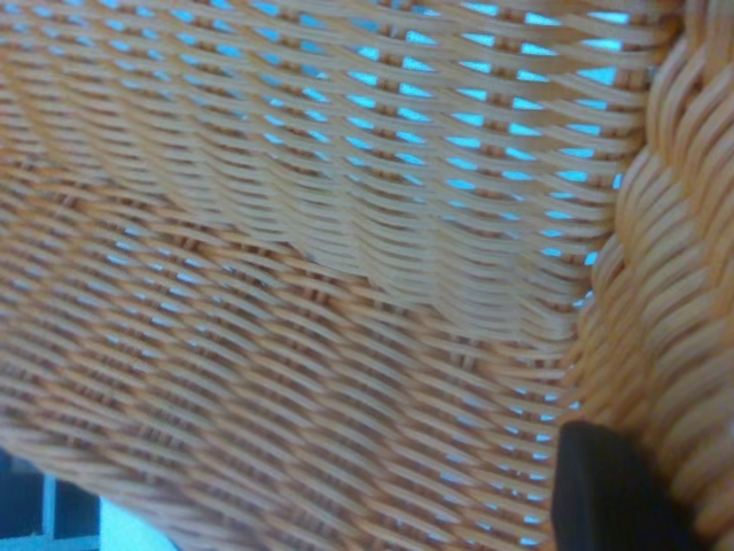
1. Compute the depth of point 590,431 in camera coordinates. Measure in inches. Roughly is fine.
4 in
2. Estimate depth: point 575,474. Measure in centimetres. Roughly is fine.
11 cm
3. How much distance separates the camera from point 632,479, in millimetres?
99 mm
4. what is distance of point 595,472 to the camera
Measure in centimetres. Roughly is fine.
10 cm
